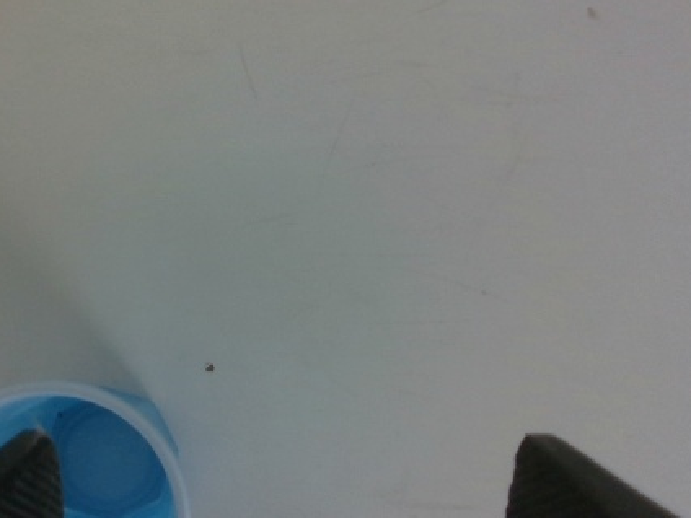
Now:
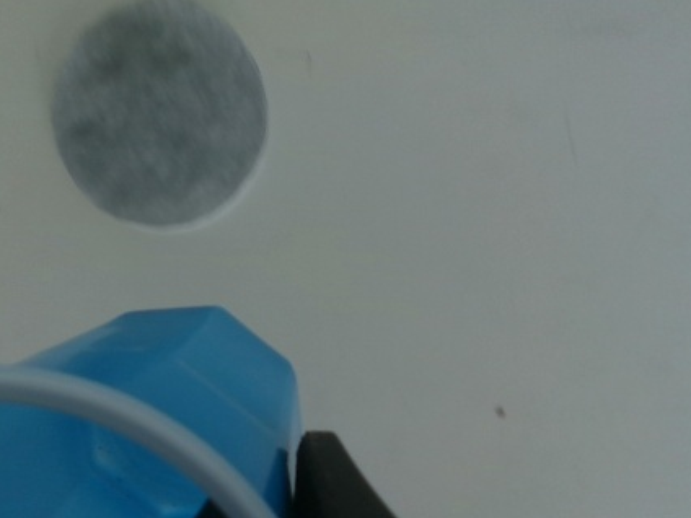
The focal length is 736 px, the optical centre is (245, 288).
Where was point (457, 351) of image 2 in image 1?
[159, 311]
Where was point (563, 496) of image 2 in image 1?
[284, 450]
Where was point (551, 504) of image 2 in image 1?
[274, 461]
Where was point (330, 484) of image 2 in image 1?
on the gripper
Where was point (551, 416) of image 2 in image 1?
[262, 367]
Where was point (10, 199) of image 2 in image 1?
out of view
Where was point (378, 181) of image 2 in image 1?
[55, 138]
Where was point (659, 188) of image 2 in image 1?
[337, 121]
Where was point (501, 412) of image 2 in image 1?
[210, 367]
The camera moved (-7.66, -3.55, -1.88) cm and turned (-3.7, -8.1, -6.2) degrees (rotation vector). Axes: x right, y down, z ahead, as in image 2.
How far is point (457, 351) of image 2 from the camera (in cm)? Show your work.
Match in image 1: (159, 311)
Lens distortion: small
With the camera's turn undone = (159, 311) rotated by (3.7, 8.1, 6.2) degrees = (264, 260)
Disparity in x = 264 - 457 = -193 px
Pixels from centre = 264 - 245 = 19 px
Depth = (focal length * move right - pixels from centre * move ahead) / disparity = (736 * (-7.66) - 19 * (-1.88)) / (-193) = (-5637.76 - (-35.72)) / (-193) = -5602.04 / (-193) = 29.0 cm
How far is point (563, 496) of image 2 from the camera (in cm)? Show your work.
Match in image 1: (284, 450)
Lens distortion: small
With the camera's turn undone = (284, 450) rotated by (3.7, 8.1, 6.2) degrees = (373, 412)
Disparity in x = 373 - 563 = -190 px
Pixels from centre = 373 - 245 = 128 px
Depth = (focal length * move right - pixels from centre * move ahead) / disparity = (736 * (-7.66) - 128 * (-1.88)) / (-190) = (-5637.76 - (-240.64)) / (-190) = -5397.12 / (-190) = 28.4 cm
